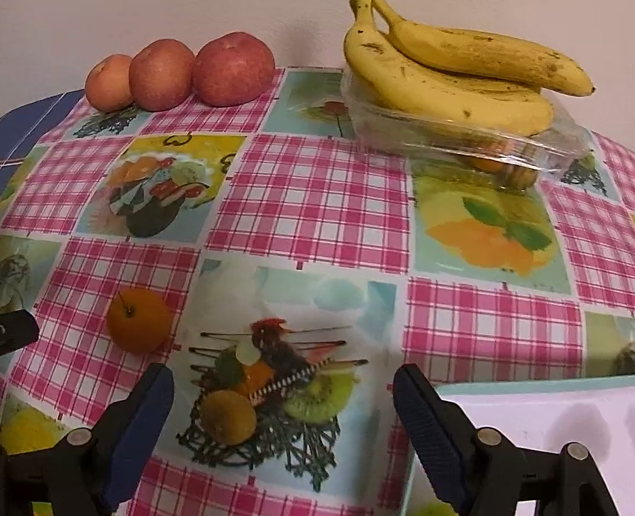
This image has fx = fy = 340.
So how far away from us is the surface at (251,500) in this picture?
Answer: Approximately 0.128m.
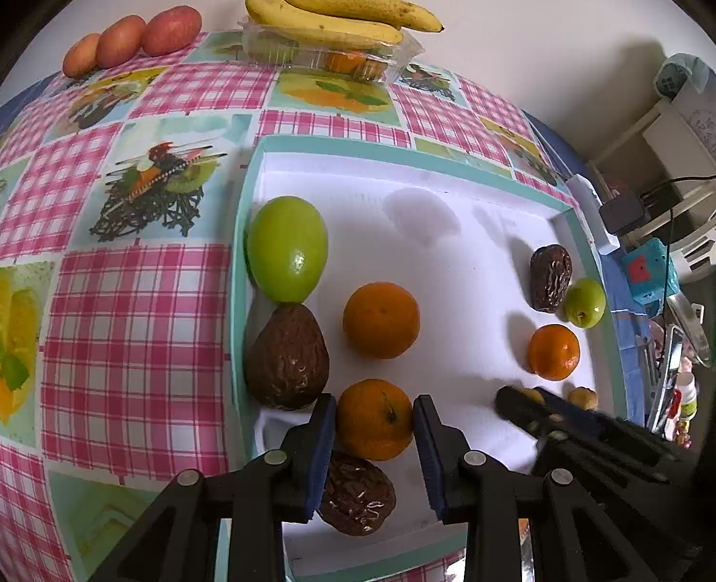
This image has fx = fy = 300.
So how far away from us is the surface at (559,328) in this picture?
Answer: Approximately 0.161m.
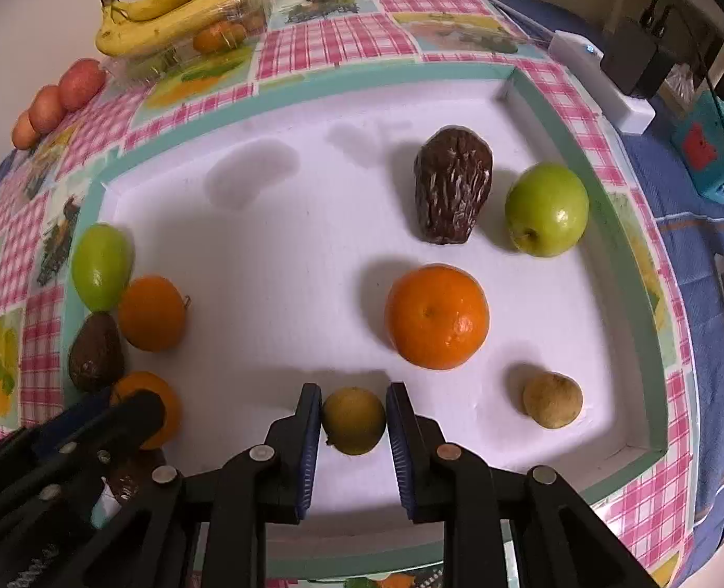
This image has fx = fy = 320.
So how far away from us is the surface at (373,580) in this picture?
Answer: Approximately 0.101m.
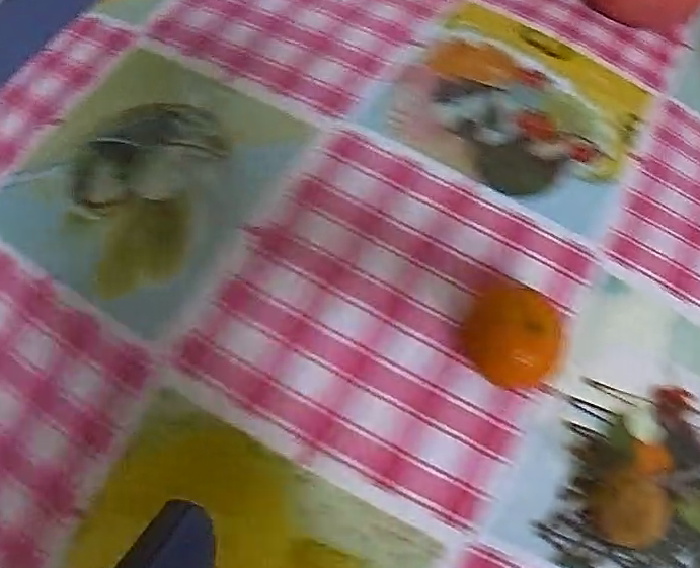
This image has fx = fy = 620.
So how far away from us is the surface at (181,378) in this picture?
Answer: Approximately 0.212m.
